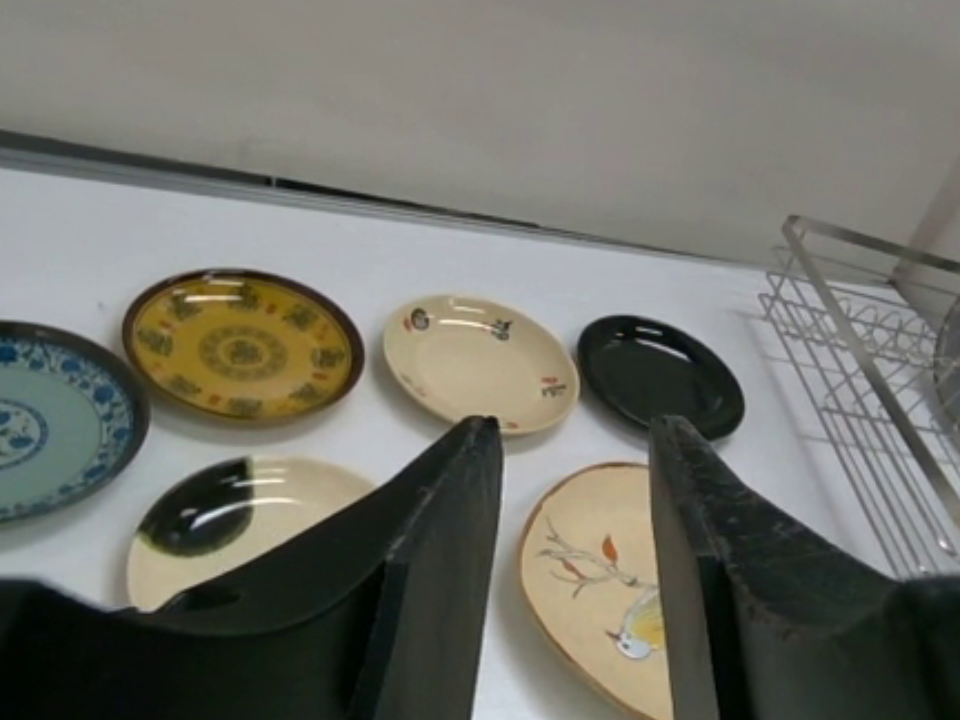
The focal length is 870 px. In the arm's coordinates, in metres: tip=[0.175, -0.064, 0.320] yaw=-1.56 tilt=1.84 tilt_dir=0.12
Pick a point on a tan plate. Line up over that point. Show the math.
Tan plate: pixel (610, 590)
Where the gripper would land: below the image
Gap right in the image: about 0.130 m
Gap up in the image: about 0.236 m
Image right, in the arm's axes = (cos(yaw), sin(yaw)) = (cos(-1.56), sin(-1.56)) = (0.011, -1.000)
Image up, in the arm's axes = (-sin(yaw), cos(yaw)) = (1.000, 0.011)
Move = gap right * image right + gap up * image up = 0.130 * (0.011, -1.000) + 0.236 * (1.000, 0.011) = (0.237, -0.127) m
Target = tip + move = (0.175, -0.064) + (0.237, -0.127) = (0.412, -0.191) m
Length of the move = sqrt(0.237^2 + (-0.127)^2) = 0.269 m
Lined up before the move (within 0.02 m)? 0.269 >= 0.02, so no
